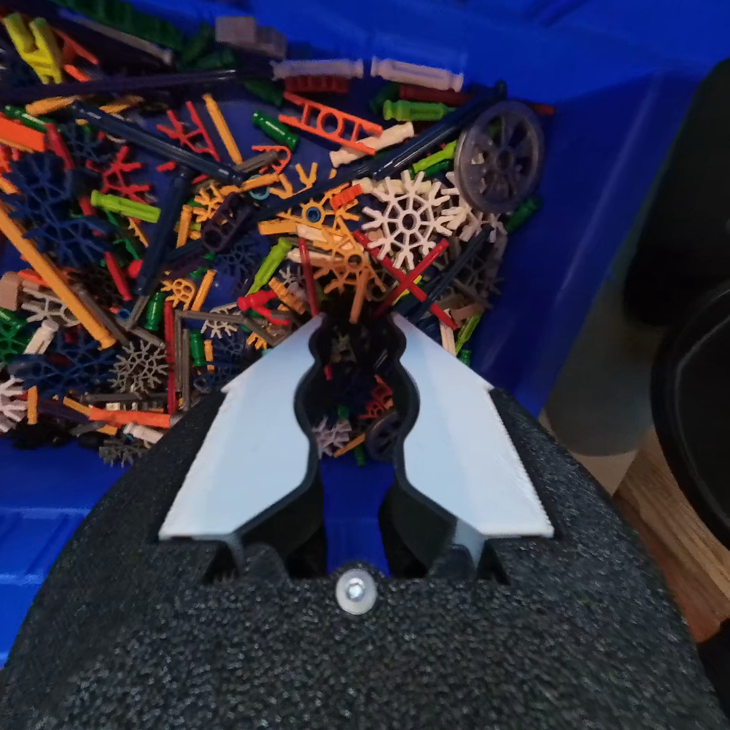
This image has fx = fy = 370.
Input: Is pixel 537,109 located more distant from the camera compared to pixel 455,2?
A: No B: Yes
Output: B
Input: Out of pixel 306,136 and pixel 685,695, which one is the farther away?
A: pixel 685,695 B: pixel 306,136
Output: B
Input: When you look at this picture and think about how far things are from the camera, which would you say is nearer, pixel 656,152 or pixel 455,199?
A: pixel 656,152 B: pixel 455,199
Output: A
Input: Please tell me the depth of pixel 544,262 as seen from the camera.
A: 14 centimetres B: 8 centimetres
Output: A
